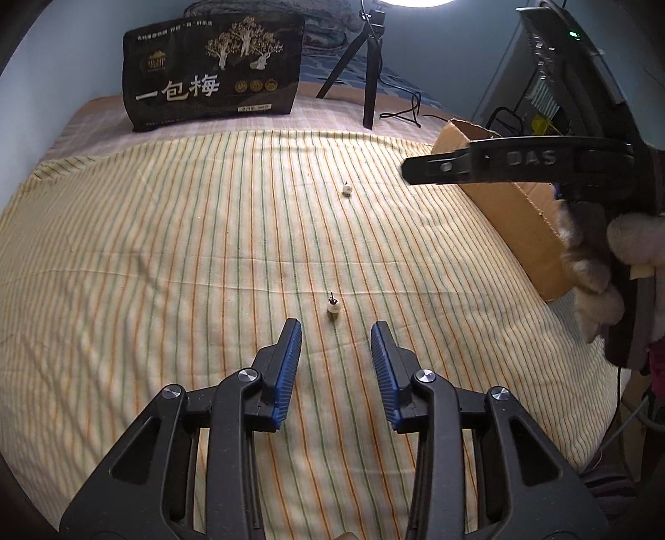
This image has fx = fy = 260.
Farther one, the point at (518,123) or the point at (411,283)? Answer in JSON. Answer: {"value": "point at (518,123)"}
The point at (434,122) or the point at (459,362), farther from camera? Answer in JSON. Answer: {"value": "point at (434,122)"}
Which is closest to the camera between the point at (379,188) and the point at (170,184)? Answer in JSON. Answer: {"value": "point at (170,184)"}
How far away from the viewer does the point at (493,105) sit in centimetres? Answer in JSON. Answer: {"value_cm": 165.4}
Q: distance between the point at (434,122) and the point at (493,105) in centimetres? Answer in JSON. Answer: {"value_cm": 204.8}
